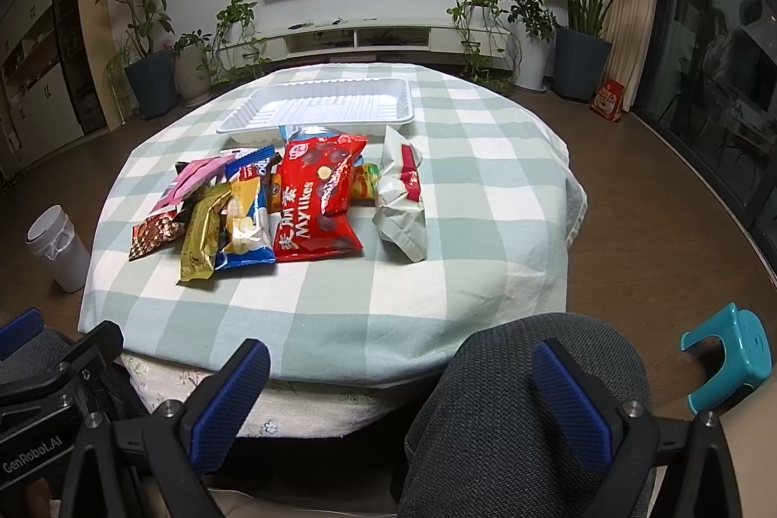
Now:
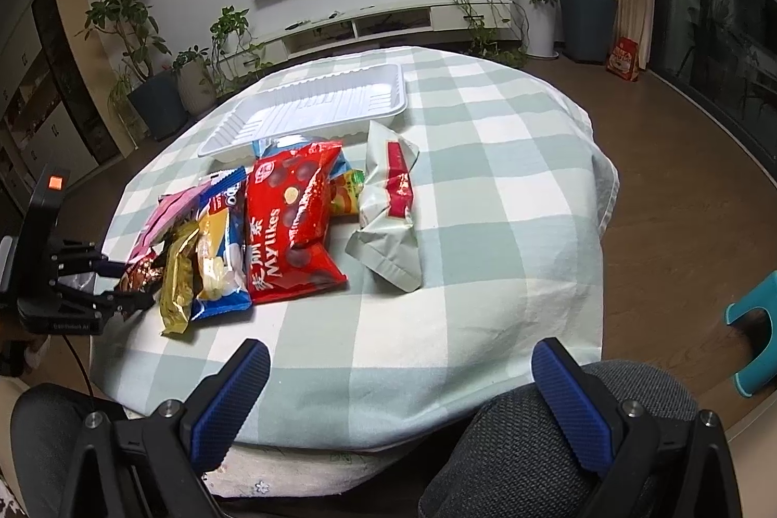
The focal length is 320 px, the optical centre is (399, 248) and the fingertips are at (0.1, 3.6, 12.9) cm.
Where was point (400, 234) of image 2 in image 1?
[414, 214]
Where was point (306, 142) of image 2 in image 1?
[333, 133]
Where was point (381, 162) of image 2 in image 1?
[396, 159]
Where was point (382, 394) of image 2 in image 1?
[394, 337]
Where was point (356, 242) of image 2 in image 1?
[381, 215]
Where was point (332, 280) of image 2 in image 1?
[351, 247]
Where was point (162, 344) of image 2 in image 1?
[178, 292]
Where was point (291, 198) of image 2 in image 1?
[324, 174]
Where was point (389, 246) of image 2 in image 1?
[405, 221]
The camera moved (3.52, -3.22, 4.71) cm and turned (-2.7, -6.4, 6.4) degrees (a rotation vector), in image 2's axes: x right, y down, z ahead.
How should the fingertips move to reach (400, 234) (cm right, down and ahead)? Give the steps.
In image 1: (414, 214)
Lens distortion: small
Corrected for the turn = (414, 214) rotated by (2.7, 6.4, -6.4) degrees = (445, 195)
Disparity in x = 445 - 400 = 45 px
Pixels from centre = 445 - 399 = 46 px
Depth = (focal length * move right - pixels from centre * move ahead) / disparity = (320 * 3.52 - 46 * 4.71) / 45 = (1126.4 - 216.66) / 45 = 909.74 / 45 = 20.2 cm
Right of the camera = (x - centre x) * depth / focal length = (400 - 399) * 20.2 / 320 = 0.1 cm
Down from the camera = (y - centre y) * depth / focal length = (234 - 248) * 20.2 / 320 = -0.9 cm
Offset = (right, down, depth) - fingertips = (0.1, -0.9, 20.2) - (0.1, 3.6, 12.9) = (0.0, -4.5, 7.3) cm
Would the fingertips close on that exact spot? no
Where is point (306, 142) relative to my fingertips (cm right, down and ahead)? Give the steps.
In image 1: (333, 133)
Lens distortion: small
Corrected for the turn = (333, 133) rotated by (2.7, 6.4, -6.4) degrees = (356, 124)
Disparity in x = 356 - 306 = 50 px
Pixels from centre = 356 - 399 = -43 px
Depth = (focal length * move right - pixels from centre * move ahead) / disparity = (320 * 3.52 - (-43) * 4.71) / 50 = (1126.4 - (-202.53)) / 50 = 1328.93 / 50 = 26.6 cm
Right of the camera: about -8.3 cm
Down from the camera: about -9.4 cm
Offset = (right, down, depth) - fingertips = (-8.3, -9.4, 26.6) - (0.1, 3.6, 12.9) = (-8.4, -13.0, 13.7) cm
Would the fingertips close on that exact spot? no
